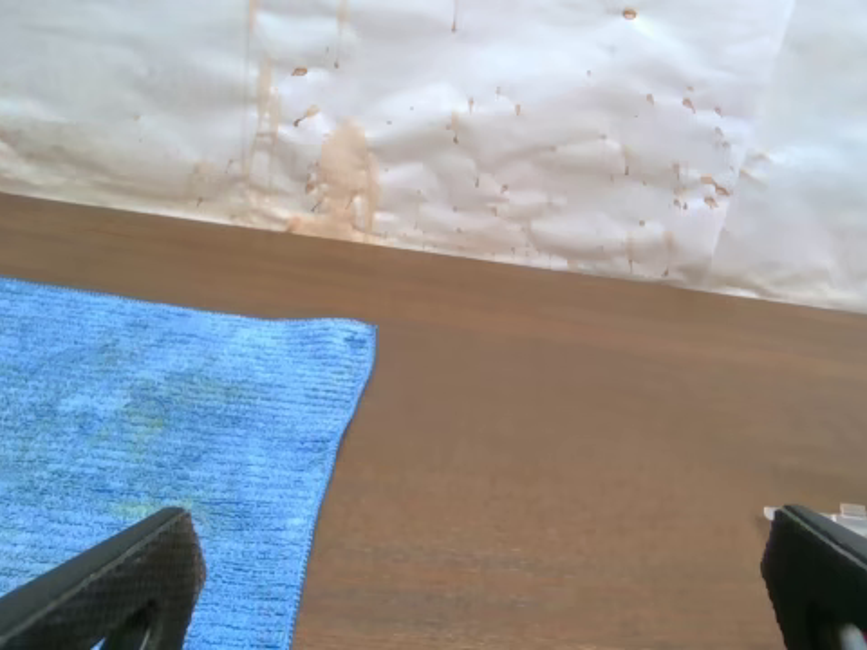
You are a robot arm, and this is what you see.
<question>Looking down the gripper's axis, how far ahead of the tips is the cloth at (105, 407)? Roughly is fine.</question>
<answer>0.21 meters</answer>
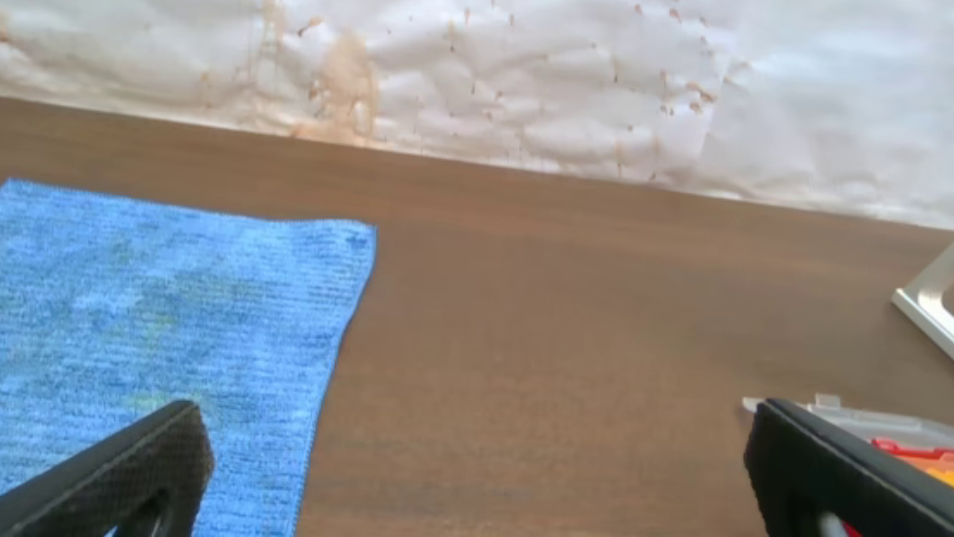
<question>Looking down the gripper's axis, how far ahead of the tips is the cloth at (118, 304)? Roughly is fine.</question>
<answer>0.21 meters</answer>
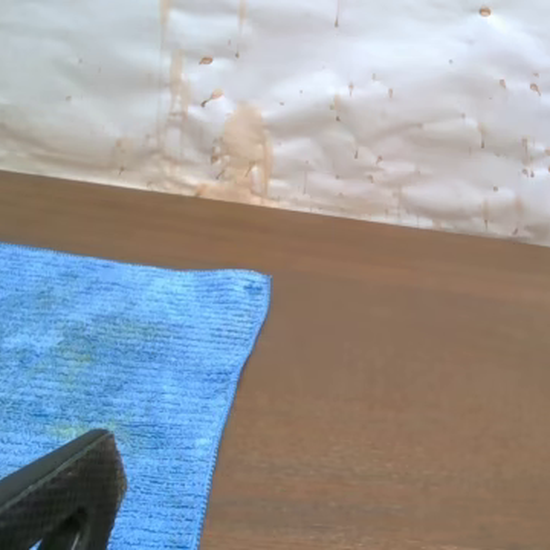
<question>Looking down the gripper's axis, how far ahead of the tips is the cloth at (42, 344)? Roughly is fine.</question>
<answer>0.21 meters</answer>
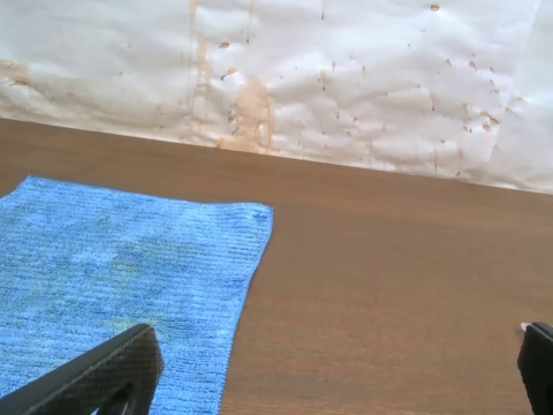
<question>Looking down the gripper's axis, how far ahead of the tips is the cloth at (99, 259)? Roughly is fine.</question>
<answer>0.21 meters</answer>
